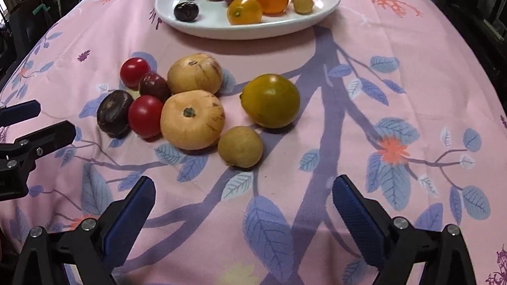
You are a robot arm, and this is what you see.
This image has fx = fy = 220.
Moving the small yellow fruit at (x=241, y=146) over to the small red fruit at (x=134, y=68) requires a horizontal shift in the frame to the left.
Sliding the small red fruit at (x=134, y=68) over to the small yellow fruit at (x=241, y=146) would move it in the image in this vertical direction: down.
